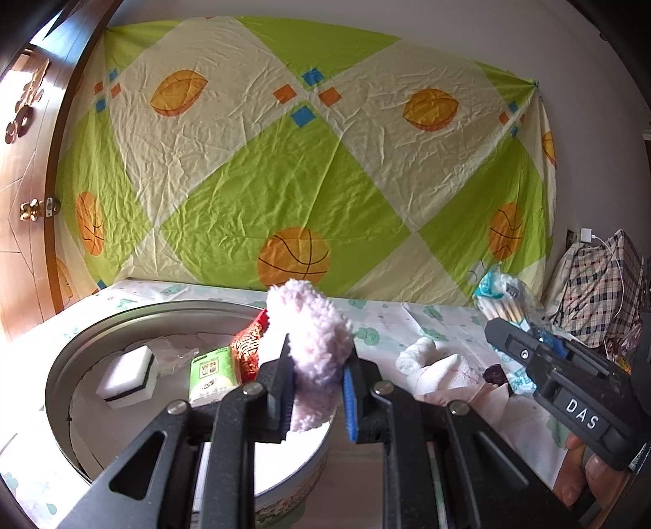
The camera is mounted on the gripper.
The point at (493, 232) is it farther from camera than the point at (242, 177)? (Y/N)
Y.
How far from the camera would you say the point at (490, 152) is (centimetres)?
I'd estimate 44.1 centimeters.
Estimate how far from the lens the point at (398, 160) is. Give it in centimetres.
It's 44.4 centimeters away.
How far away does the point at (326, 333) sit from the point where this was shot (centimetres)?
That's 9.7 centimeters.
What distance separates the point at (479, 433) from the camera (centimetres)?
About 5.1 centimeters.
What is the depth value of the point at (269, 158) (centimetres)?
Approximately 42.9 centimeters.
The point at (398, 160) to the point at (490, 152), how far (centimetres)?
Approximately 26.4 centimeters.
